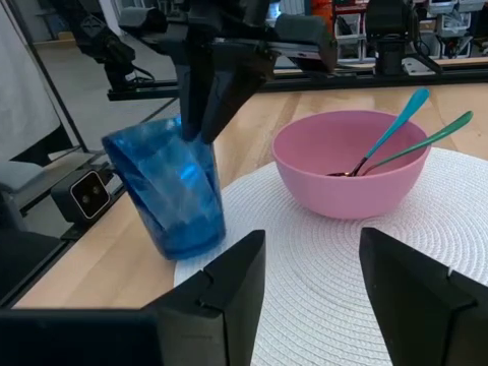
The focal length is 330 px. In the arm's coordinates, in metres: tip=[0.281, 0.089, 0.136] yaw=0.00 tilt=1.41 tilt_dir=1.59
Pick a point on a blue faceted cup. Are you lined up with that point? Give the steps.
Blue faceted cup: at (173, 188)
Where the gripper would land if lowered straight down: below the picture
Gap right in the picture ≈ -0.104 m
Gap up in the picture ≈ 0.143 m
Picture right, in the arm's axes = (cos(yaw), sin(yaw)) = (cos(0.00), sin(0.00)) = (1.000, 0.000)
Picture up, in the arm's axes = (-sin(yaw), cos(yaw)) = (0.000, 1.000)
Move = gap right × picture right + gap up × picture up = -0.104 × (1.000, 0.000) + 0.143 × (0.000, 1.000) = (-0.104, 0.143) m
New position = tip + move = (0.281, 0.089) + (-0.104, 0.143) = (0.177, 0.232) m
Length of the move = √((-0.104)² + 0.143²) = 0.177 m
Lined up (within 0.02 m)? 0.177 ≥ 0.02, so no
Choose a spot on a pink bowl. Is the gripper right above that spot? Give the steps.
Pink bowl: at (349, 162)
Where the gripper would land if lowered straight down: below the picture
Gap right in the picture ≈ 0.057 m
Gap up in the picture ≈ 0.259 m
Picture right, in the arm's axes = (cos(yaw), sin(yaw)) = (cos(0.00), sin(0.00)) = (1.000, 0.000)
Picture up, in the arm's axes = (-sin(yaw), cos(yaw)) = (0.000, 1.000)
Move = gap right × picture right + gap up × picture up = 0.057 × (1.000, 0.000) + 0.259 × (0.000, 1.000) = (0.057, 0.259) m
New position = tip + move = (0.281, 0.089) + (0.057, 0.259) = (0.338, 0.348) m
Length of the move = √(0.057² + 0.259²) = 0.265 m
Lined up (within 0.02 m)? 0.265 ≥ 0.02, so no
